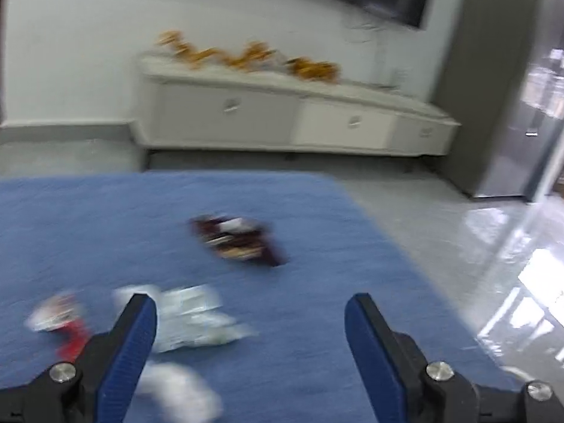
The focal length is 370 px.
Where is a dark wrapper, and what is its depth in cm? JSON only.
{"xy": [239, 240], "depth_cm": 38.3}
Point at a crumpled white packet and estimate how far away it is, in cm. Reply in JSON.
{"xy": [190, 317], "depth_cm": 27.4}
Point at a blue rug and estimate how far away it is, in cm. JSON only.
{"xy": [287, 398], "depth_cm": 26.6}
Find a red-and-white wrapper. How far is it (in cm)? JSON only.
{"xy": [59, 317], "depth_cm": 26.1}
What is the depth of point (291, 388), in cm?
27.4
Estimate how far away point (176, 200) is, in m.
0.456
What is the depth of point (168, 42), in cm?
125.9
